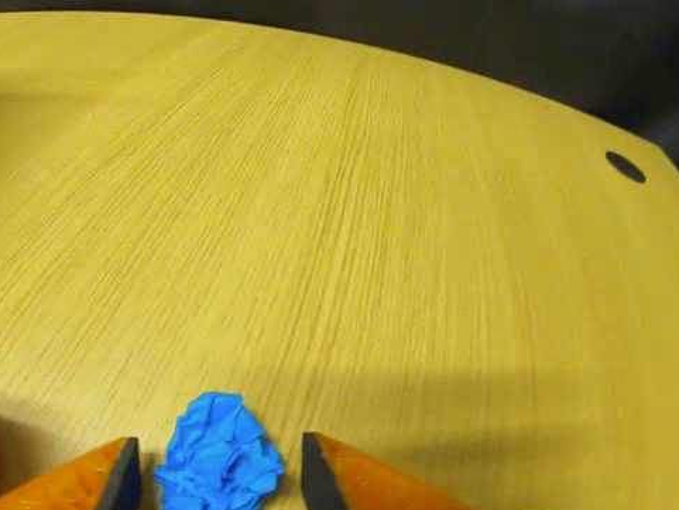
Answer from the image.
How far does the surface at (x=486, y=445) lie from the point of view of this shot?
Estimated at 18.0 cm.
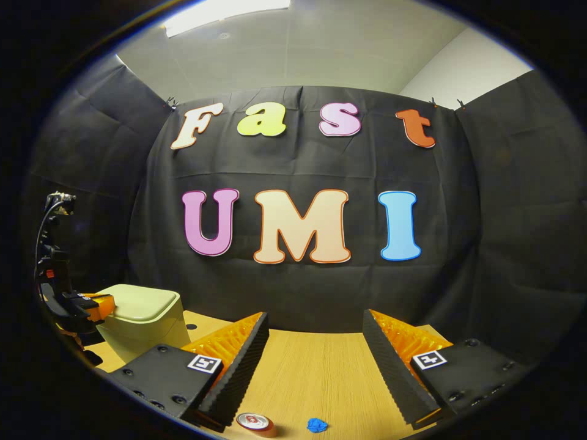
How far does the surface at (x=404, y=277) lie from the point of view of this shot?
Estimated at 64.6 cm.
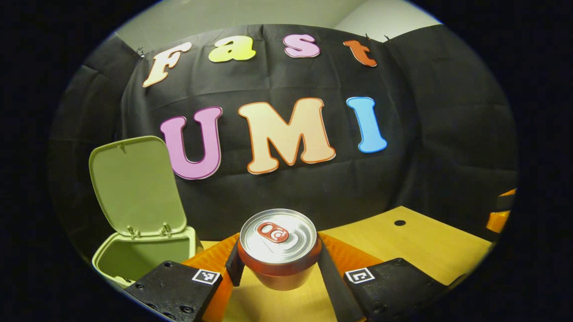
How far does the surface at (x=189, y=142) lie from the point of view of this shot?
Estimated at 53.8 cm.
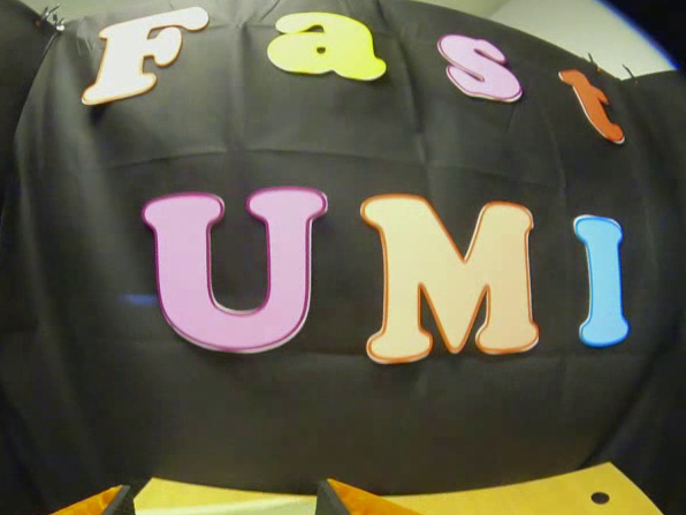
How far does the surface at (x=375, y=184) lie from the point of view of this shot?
Estimated at 62.5 cm.
